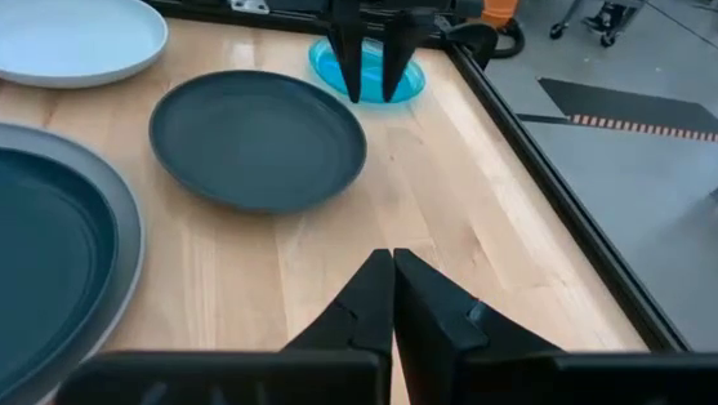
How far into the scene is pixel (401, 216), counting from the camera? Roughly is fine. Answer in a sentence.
The z-distance from the camera to pixel (401, 216) is 15 inches.

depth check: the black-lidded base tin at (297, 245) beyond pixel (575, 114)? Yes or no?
I don't see any black-lidded base tin in this image.

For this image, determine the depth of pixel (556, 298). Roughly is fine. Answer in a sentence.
In this image, the depth of pixel (556, 298) is roughly 14 inches.

